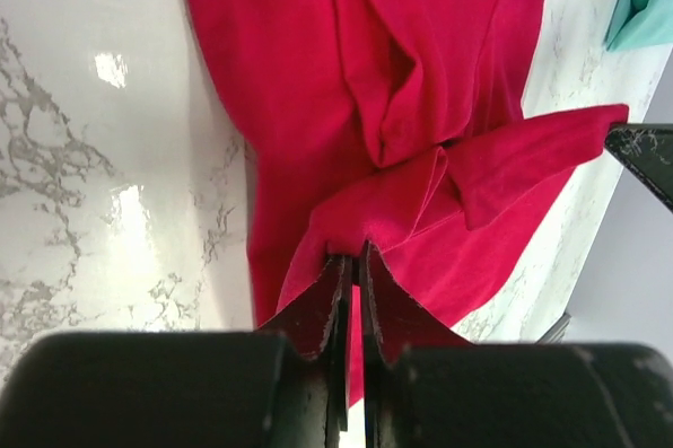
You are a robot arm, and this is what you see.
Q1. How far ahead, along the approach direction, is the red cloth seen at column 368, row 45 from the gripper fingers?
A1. Approx. 0.075 meters.

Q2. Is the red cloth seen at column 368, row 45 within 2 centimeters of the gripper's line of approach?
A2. no

